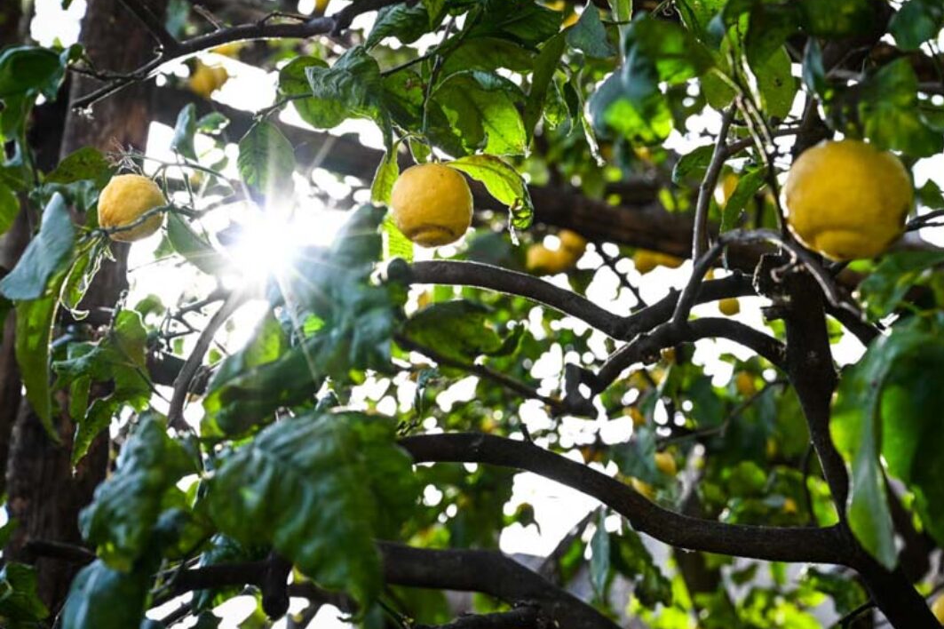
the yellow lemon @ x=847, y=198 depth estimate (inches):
35
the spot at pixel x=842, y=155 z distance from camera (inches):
35
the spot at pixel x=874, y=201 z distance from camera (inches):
35
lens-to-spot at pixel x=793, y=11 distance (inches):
35
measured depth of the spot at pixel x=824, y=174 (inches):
35
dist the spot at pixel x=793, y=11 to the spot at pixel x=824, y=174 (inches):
3
